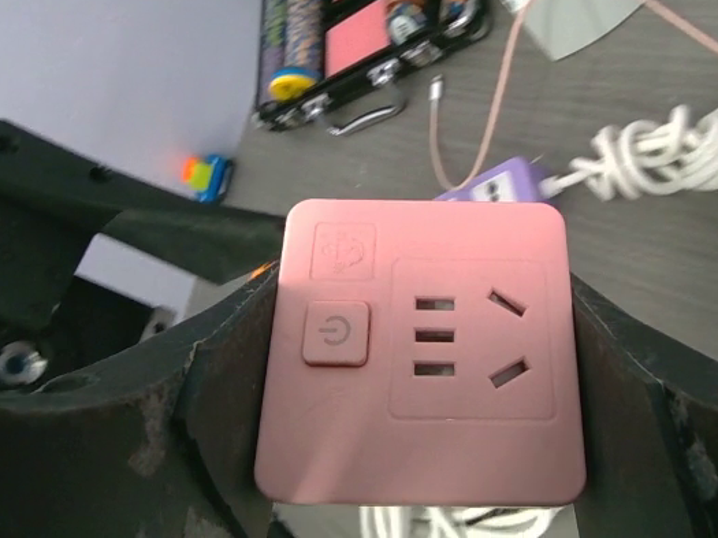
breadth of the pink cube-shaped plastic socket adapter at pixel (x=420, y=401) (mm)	58
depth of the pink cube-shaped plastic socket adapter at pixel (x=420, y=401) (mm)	109
